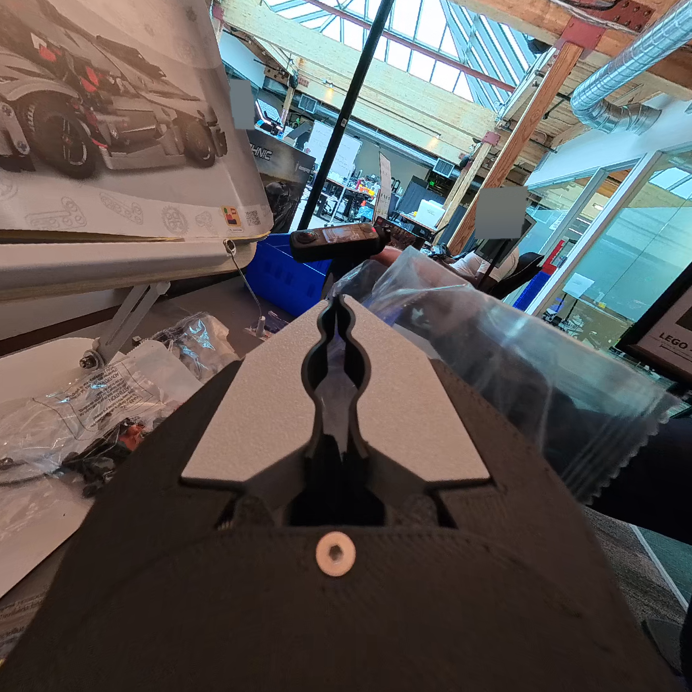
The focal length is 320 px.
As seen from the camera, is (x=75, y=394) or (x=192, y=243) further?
(x=75, y=394)

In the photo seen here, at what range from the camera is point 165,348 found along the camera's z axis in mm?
334

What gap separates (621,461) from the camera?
0.150 meters

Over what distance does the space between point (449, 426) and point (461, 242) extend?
14.166ft

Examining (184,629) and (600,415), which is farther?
(600,415)

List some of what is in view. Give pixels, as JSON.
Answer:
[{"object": "clear plastic bag", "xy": [514, 367]}]

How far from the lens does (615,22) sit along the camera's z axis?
2.797m

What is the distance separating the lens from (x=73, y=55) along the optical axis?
159 mm

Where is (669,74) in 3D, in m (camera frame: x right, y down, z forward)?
(2.982, -2.528, 2.920)

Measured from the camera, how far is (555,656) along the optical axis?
0.139 ft

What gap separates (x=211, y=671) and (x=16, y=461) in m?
0.269

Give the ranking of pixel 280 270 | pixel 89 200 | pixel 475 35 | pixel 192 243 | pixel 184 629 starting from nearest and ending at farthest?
pixel 184 629 → pixel 89 200 → pixel 192 243 → pixel 280 270 → pixel 475 35

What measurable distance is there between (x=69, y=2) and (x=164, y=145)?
0.243 ft

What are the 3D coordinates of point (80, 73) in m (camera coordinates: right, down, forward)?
(-0.143, -0.147, 0.161)

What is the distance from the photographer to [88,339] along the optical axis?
0.333 meters

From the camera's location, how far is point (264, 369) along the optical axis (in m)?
0.091

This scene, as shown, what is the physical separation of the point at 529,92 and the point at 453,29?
1.479 meters

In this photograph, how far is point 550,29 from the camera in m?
3.024
